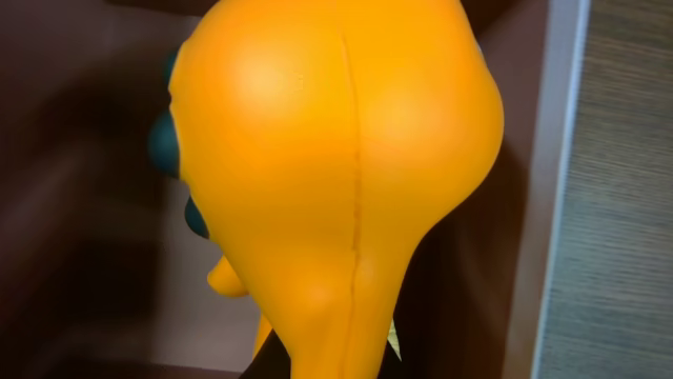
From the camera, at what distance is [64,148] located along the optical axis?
0.156 m

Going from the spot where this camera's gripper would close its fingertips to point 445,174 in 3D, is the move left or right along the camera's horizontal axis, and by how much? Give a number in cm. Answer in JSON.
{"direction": "right", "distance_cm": 2.1}

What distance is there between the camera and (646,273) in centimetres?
19.6

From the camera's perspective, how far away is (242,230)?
0.208ft

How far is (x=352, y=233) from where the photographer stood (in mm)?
61

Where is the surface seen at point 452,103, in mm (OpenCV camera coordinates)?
(22, -15, 62)

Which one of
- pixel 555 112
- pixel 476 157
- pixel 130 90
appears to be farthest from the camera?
pixel 130 90

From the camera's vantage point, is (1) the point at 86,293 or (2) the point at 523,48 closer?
(2) the point at 523,48

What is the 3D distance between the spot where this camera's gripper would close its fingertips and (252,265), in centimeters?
3.9

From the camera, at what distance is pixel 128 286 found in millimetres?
182

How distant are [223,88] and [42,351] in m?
0.178

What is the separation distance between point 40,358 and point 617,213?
31.0 cm

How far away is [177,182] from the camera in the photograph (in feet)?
0.598

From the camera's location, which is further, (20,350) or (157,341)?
(157,341)

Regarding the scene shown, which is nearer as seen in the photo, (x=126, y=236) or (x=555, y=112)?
(x=555, y=112)

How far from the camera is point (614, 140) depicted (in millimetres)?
195

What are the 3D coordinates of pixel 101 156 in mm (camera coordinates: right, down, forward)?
(-123, -17, 179)

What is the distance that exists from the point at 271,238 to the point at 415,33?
0.045 metres

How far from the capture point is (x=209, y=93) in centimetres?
6.1

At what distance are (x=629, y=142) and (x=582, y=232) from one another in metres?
0.059

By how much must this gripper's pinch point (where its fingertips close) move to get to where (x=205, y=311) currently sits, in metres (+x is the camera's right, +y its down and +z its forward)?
(-0.069, 0.032, 0.089)

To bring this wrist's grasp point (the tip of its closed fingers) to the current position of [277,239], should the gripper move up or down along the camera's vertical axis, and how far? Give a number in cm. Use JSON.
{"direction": "up", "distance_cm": 2.6}

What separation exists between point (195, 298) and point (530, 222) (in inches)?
6.46

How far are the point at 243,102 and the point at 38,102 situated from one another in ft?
0.433

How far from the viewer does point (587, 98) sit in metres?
0.194

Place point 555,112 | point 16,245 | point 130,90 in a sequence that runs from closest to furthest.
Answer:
point 555,112 → point 16,245 → point 130,90

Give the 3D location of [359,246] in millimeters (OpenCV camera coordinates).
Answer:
(5, 10, 61)
